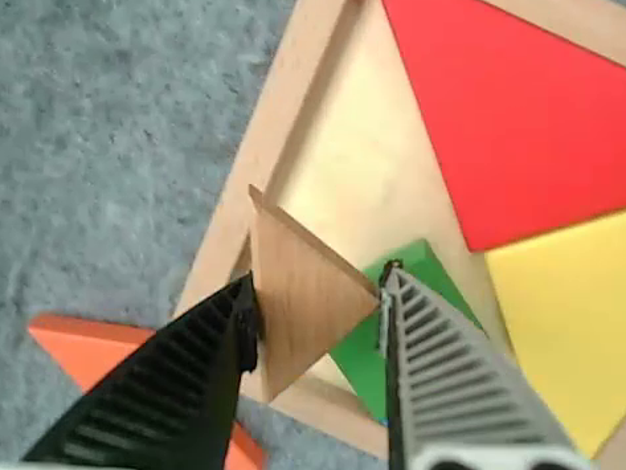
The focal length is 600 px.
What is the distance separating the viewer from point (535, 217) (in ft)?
0.438

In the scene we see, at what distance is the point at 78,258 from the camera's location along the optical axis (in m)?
0.164

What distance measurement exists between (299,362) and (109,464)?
1.96 inches

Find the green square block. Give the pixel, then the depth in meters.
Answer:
(363, 355), 0.151 meters

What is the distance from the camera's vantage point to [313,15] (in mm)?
126

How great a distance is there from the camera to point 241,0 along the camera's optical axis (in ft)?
0.445

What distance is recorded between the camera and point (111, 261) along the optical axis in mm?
163

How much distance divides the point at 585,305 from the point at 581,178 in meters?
0.030

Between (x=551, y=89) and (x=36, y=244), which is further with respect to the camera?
(x=36, y=244)

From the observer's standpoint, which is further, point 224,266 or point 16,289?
point 16,289

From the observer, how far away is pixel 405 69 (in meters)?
0.127

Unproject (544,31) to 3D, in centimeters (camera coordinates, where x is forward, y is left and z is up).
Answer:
(12.1, -4.7, 4.1)

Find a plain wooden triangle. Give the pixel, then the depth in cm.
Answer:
(301, 313), 11.8 cm

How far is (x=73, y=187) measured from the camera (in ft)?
0.515

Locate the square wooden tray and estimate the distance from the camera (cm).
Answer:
[275, 101], 13.3 cm

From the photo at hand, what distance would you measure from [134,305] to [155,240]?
0.021 meters

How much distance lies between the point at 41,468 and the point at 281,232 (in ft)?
0.174

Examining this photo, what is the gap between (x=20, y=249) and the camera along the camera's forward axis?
0.544 ft

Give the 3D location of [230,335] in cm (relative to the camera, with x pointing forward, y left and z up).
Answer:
(11.1, 1.5, -1.9)

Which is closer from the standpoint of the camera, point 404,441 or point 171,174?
point 404,441

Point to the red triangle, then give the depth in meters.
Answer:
(532, 111), 0.126 meters
